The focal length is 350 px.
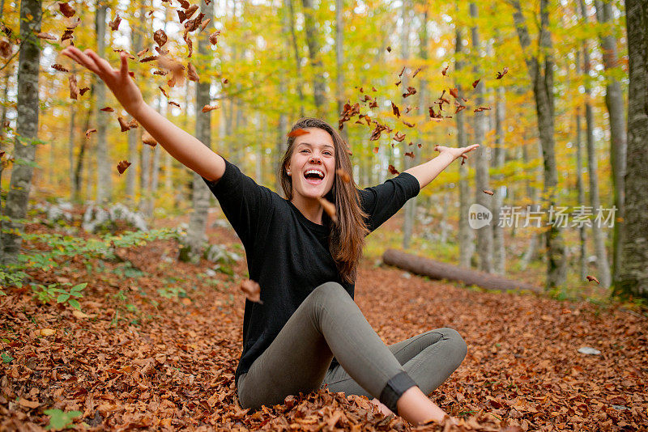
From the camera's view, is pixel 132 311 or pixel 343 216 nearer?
pixel 343 216

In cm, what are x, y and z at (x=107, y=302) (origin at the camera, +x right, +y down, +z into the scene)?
(-226, 90, 368)

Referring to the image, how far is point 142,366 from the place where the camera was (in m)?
2.59

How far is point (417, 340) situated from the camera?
2301 mm

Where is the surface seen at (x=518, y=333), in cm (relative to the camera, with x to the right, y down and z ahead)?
(251, 152, 454)

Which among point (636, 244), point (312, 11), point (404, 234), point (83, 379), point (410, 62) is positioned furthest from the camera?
point (404, 234)

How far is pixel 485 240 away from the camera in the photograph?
966cm

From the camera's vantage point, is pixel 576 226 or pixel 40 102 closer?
pixel 40 102

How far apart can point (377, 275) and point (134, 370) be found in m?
8.12

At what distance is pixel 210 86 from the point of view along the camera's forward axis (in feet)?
23.6

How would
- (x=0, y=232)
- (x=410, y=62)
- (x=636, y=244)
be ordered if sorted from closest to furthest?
(x=0, y=232)
(x=636, y=244)
(x=410, y=62)

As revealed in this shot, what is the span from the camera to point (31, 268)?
3939 mm

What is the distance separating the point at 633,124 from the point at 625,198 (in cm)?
100

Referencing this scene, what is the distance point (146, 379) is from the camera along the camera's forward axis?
2.42 metres

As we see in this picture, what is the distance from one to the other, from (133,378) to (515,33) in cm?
1119

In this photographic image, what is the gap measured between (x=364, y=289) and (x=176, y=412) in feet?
21.1

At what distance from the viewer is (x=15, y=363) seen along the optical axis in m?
2.07

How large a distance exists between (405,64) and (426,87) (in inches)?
207

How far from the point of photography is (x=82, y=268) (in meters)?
4.66

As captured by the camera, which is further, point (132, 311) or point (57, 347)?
point (132, 311)

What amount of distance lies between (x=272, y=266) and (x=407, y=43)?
45.1ft

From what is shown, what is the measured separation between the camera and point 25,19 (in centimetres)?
323

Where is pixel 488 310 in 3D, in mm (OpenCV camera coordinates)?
(2776, 1597, 5961)
